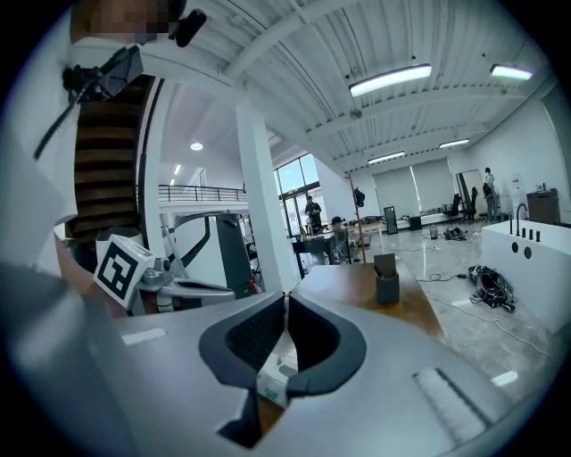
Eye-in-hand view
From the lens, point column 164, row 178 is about 4.85 m away.
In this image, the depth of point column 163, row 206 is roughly 4.43 m.
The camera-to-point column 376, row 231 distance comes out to 4.80 m.
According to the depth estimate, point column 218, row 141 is 5.16 m from the camera.
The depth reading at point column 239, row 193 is 7.65 m.
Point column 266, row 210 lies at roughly 1.13 m from the camera.
